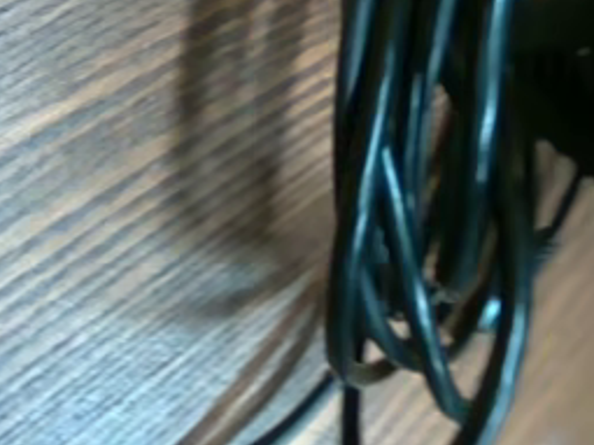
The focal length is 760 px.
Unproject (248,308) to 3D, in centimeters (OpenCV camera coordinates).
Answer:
(-1.1, 2.0, 17.7)

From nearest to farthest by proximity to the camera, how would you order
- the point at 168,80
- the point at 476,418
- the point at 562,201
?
the point at 476,418
the point at 168,80
the point at 562,201

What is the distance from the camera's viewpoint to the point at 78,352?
157mm

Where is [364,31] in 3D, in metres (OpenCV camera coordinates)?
(0.010, -0.029, 0.114)

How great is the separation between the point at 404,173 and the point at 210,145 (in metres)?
0.058

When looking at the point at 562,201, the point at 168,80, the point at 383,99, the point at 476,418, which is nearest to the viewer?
the point at 383,99

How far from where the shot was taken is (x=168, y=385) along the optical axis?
0.170 m

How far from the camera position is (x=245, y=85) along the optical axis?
0.164 m

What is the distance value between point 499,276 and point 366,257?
0.086 feet

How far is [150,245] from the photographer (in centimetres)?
16.0

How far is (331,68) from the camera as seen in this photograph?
0.175 m

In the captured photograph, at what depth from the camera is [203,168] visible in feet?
0.536

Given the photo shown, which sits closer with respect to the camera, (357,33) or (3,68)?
(357,33)

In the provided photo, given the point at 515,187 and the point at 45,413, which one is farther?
the point at 45,413

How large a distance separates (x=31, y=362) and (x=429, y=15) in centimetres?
10.1

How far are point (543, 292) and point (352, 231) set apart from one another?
141 millimetres

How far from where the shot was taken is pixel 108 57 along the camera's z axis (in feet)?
0.483

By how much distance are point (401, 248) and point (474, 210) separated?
1.4 cm

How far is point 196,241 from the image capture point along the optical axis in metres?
0.166

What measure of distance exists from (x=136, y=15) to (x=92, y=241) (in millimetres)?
45

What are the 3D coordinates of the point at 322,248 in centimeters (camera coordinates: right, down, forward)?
(0.6, 0.6, 18.6)

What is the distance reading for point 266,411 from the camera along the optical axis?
187 millimetres

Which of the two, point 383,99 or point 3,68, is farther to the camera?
point 3,68
